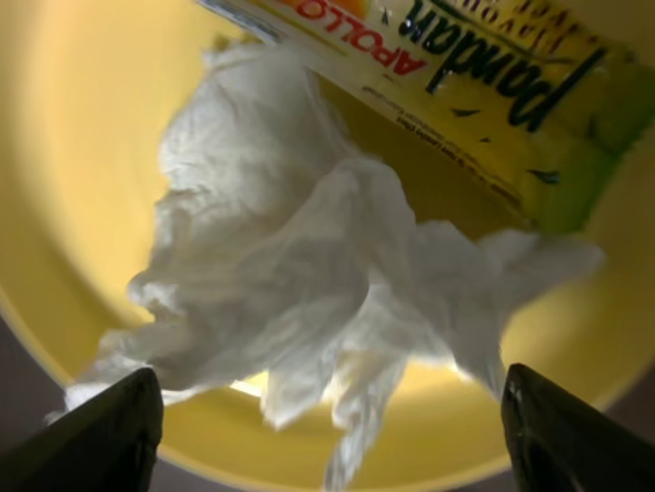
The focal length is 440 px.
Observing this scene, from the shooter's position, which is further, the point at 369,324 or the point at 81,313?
the point at 81,313

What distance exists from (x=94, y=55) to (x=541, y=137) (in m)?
0.118

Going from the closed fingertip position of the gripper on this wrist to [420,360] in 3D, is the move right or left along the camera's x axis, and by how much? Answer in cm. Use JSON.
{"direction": "right", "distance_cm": 2.3}

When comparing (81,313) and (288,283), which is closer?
(288,283)

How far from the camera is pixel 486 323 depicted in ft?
0.337

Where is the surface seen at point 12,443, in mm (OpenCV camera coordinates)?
(-114, 71, 157)

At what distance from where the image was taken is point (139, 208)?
5.02 inches

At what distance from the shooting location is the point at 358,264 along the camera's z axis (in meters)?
0.100

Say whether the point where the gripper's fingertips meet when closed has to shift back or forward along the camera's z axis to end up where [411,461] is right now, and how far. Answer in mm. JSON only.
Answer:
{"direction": "forward", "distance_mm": 25}

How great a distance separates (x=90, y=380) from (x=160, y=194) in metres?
0.052

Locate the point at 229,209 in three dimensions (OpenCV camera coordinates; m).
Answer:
(-0.025, -0.009, 0.112)

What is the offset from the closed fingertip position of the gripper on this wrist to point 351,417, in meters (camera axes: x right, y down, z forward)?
(0.008, 0.012, 0.025)

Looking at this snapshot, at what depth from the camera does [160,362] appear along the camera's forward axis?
0.102 m

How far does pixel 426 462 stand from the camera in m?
0.118

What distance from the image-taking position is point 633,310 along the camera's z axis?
109mm

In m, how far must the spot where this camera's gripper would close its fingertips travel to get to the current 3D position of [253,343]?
0.021

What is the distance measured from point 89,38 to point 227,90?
0.044 metres

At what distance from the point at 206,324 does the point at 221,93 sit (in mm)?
57

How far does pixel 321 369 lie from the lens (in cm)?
11.0

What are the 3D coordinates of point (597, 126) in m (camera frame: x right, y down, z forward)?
(0.063, -0.028, 0.102)

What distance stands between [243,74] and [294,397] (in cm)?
8.2

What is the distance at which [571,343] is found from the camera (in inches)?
4.49

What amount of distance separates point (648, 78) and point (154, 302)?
12.8cm

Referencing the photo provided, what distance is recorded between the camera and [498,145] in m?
0.105
